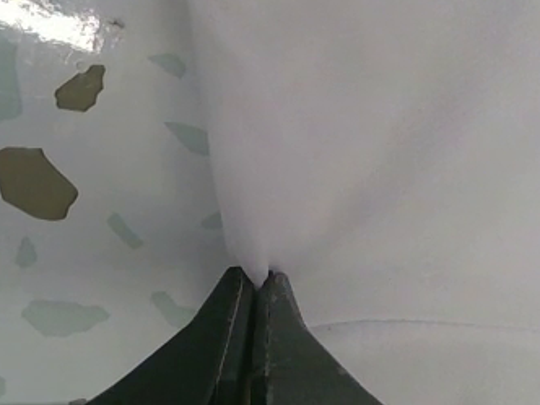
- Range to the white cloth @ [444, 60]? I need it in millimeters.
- It's 143 millimeters away.
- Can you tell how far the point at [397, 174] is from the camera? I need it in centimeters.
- The camera is 15.3 centimeters from the point at [397, 174].
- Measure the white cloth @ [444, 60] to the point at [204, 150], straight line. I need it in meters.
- Roughly 0.059 meters in a straight line.
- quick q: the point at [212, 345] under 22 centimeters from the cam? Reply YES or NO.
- YES
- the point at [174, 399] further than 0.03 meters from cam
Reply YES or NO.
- YES
